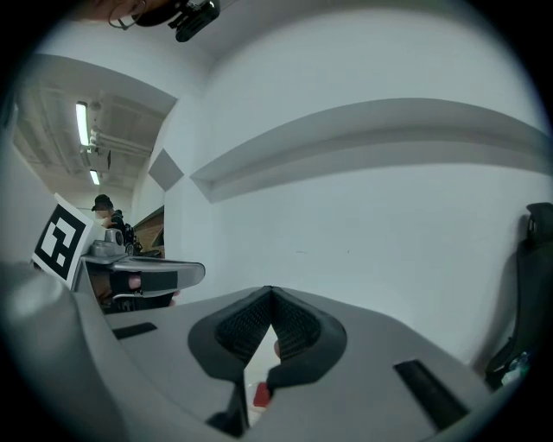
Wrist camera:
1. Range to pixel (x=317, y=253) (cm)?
I'd say 45.9 centimetres.
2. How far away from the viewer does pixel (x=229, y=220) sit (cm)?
About 69.8 centimetres.
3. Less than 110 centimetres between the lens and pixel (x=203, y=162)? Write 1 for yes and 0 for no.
1
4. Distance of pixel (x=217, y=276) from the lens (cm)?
The camera is 74.1 centimetres from pixel (x=217, y=276).
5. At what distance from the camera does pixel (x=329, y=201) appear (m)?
Maybe 0.447 metres.
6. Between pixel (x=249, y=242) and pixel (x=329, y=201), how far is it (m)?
Just about 0.404 metres.
